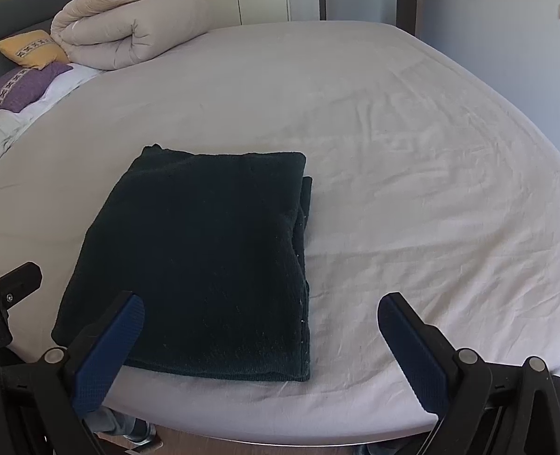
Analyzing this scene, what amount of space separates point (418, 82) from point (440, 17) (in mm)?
1556

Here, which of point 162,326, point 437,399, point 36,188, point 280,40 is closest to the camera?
point 437,399

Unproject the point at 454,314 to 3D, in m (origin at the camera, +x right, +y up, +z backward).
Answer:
(0.159, -0.081, -0.222)

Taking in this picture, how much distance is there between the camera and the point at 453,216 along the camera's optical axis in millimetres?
301

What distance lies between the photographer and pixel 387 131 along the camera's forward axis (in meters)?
0.430

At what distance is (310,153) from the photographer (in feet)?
1.339

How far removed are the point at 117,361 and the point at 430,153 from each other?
0.444 meters

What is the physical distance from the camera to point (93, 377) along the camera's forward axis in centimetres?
6.6

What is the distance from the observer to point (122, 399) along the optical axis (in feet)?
0.662

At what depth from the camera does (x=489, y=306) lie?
8.60 inches

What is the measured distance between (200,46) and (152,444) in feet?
4.381

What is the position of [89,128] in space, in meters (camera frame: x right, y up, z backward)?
(-0.450, 0.231, -0.552)

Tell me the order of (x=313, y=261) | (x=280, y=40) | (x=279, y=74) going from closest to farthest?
(x=313, y=261) < (x=279, y=74) < (x=280, y=40)

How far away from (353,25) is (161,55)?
876 millimetres

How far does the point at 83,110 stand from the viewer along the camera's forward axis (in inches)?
25.47

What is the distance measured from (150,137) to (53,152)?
0.280m

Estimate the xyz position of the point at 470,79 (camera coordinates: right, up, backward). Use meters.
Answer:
(0.525, 0.390, -0.585)

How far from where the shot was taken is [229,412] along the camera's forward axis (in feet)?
0.633

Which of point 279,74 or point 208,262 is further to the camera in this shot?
point 279,74

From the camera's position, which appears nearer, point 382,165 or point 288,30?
point 382,165

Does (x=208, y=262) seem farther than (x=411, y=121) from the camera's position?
No

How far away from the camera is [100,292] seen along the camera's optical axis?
22.6cm

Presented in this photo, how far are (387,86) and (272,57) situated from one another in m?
0.369
